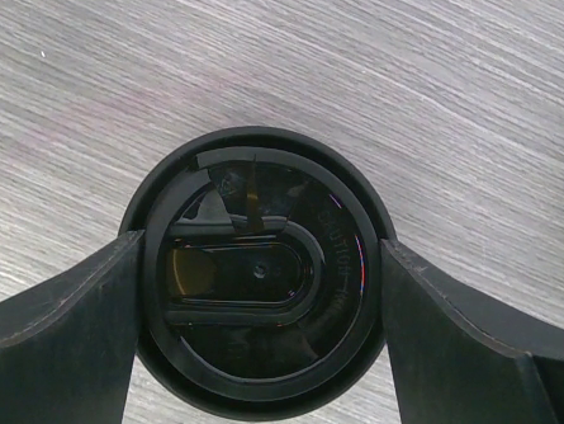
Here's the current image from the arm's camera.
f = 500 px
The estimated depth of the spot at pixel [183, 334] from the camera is 14 cm.
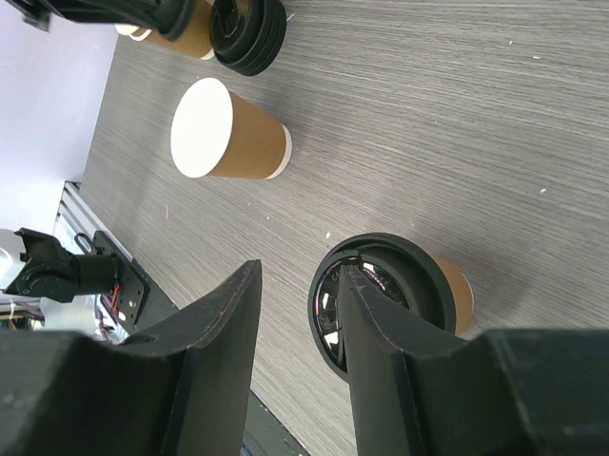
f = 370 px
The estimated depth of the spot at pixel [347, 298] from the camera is 12 cm.
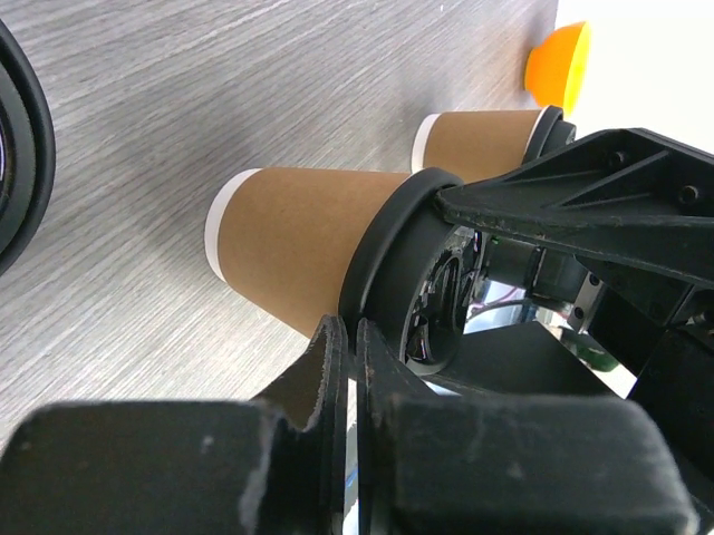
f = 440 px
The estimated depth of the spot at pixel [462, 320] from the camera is 20 cm.
